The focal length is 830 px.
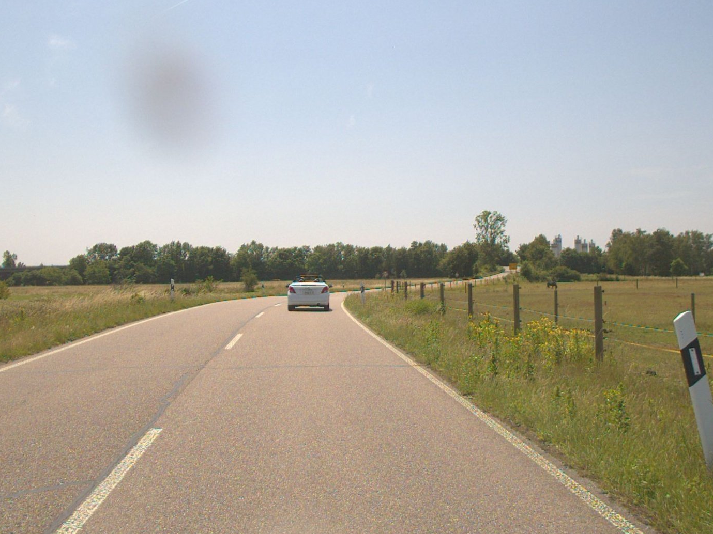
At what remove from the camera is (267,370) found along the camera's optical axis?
12.6 meters

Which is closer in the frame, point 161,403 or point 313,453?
point 313,453

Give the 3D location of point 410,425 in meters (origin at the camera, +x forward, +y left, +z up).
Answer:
(8.30, -0.53, -1.50)

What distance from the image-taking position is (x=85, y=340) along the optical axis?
17937 millimetres

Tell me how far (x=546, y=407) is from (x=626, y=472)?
7.51 feet

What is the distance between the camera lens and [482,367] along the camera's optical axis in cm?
1091

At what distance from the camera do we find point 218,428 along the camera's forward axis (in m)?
8.02

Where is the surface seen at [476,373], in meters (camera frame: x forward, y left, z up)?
(10.82, -1.55, -1.30)

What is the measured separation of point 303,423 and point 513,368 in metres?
4.06

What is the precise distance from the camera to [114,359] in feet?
46.8

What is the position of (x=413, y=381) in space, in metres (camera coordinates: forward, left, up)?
(11.55, -0.78, -1.51)

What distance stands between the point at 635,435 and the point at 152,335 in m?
14.4

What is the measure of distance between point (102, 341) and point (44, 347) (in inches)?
85.6

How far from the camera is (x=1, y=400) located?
983 centimetres

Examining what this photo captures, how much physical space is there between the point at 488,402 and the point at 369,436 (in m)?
2.12

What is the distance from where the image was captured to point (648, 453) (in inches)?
249

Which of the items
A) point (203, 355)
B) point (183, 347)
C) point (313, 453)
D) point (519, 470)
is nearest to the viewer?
point (519, 470)

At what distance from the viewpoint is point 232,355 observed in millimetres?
14782

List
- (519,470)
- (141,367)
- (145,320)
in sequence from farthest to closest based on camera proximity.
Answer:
(145,320) > (141,367) > (519,470)

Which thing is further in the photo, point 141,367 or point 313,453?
point 141,367

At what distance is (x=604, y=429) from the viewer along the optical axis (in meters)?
7.13

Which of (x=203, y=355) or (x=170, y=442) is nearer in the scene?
(x=170, y=442)

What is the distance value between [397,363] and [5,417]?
22.5 ft
